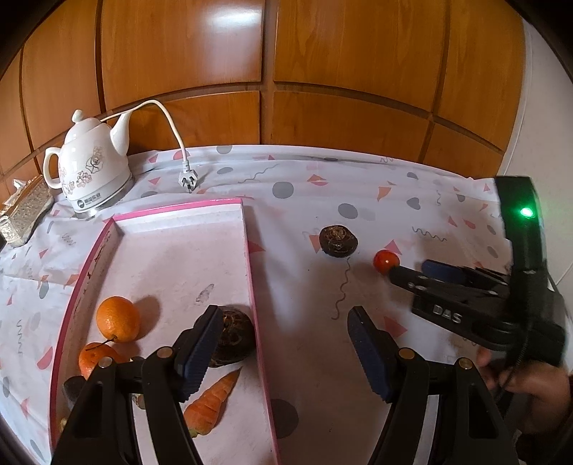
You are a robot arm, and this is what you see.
Prompt: If a vertical crop line were drawn between the dark brown round fruit at (339, 243) and the carrot, which side, left or right, should you keep to retain the dark brown round fruit at (339, 243)?
Response: Right.

Prompt: Flicking between left and right images of a stereo camera here, which would appear to jump less: the dark brown round fruit at (339, 243) or the carrot?
Response: The dark brown round fruit.

